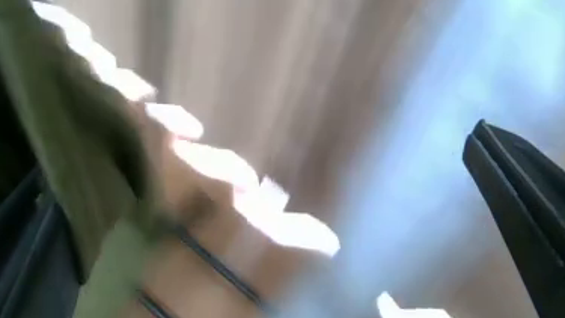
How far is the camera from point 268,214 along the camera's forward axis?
1090 mm

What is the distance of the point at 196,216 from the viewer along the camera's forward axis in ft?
3.46

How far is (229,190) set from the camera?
1102 mm

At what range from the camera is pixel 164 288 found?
0.96 m

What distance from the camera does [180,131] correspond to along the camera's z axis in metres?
1.12

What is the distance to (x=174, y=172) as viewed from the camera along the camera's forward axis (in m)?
1.10

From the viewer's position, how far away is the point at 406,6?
65.6cm
